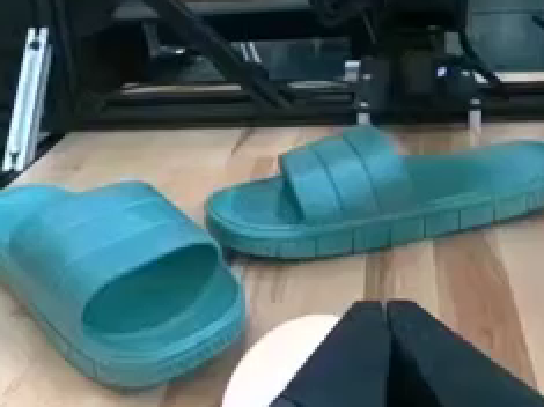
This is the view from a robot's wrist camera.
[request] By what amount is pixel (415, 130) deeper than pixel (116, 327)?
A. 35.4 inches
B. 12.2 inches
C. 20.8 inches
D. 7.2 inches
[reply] B.
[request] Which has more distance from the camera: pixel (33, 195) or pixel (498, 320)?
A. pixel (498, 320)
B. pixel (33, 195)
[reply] B.
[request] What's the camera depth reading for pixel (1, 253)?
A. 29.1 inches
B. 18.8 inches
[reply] B.
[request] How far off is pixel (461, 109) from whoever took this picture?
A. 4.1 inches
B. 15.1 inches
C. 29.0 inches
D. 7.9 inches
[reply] C.
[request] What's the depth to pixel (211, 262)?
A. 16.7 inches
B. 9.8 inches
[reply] A.
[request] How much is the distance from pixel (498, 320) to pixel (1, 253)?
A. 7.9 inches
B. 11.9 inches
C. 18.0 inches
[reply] B.
